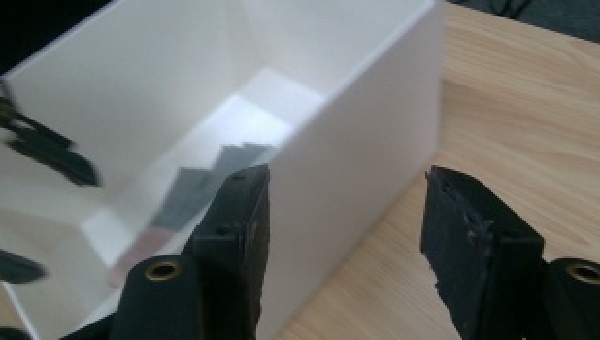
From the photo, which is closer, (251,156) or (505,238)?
(505,238)

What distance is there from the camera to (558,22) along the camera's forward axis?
4.143 ft

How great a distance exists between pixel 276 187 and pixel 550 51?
318mm

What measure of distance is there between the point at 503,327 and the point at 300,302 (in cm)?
22.3

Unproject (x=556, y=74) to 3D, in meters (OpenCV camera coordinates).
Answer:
(0.221, -0.082, 0.361)

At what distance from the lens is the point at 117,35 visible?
325mm

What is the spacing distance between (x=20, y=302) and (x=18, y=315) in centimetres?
15.6

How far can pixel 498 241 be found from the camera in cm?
6.9

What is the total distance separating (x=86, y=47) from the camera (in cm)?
31.3

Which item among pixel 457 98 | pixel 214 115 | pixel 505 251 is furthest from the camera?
pixel 214 115

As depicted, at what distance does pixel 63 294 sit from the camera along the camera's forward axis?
0.985ft

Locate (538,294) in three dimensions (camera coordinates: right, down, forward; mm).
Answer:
(40, 21, 70)

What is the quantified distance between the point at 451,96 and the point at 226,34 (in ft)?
0.697

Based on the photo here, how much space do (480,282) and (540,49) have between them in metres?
0.386

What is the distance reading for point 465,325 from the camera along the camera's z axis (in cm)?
7.8

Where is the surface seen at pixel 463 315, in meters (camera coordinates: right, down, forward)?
(0.031, 0.028, 0.079)

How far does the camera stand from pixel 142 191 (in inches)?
14.89

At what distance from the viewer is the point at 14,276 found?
17.4 centimetres

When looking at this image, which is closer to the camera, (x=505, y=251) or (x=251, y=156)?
(x=505, y=251)

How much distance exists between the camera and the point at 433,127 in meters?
0.308

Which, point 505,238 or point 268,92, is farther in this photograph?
point 268,92

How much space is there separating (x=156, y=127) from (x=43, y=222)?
12.0cm

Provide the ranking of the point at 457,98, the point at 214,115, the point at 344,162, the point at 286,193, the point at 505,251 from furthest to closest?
the point at 214,115 → the point at 457,98 → the point at 344,162 → the point at 286,193 → the point at 505,251
